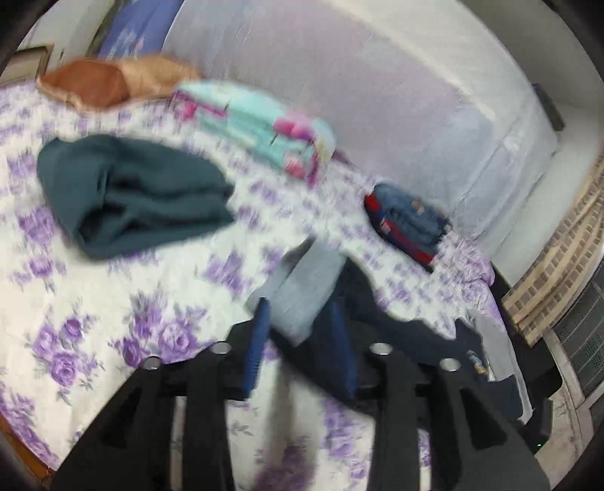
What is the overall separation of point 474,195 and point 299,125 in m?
0.843

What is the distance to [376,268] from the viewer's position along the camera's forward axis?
42.3cm

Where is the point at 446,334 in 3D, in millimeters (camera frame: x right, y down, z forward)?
(302, 176, 385)

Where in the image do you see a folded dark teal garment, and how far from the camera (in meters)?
(132, 188), 0.179 meters

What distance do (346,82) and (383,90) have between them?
0.474 ft

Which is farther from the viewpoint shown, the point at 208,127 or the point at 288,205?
the point at 208,127

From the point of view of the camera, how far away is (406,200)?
0.589 metres

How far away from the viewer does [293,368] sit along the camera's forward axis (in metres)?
0.166

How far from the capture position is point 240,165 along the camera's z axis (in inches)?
15.81

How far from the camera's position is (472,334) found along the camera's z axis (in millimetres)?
448

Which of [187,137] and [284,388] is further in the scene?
[187,137]

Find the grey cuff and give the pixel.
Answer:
(305, 286)

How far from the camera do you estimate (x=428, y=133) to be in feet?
2.404

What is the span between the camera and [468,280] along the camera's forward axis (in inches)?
31.23

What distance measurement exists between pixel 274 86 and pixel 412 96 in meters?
0.535

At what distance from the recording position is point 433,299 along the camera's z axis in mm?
466

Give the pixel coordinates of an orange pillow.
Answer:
(113, 79)

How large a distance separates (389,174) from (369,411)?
2.816ft

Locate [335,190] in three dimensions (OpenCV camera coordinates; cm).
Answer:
(10.1, -16.6, 64.4)

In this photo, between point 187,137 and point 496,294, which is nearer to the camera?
point 187,137
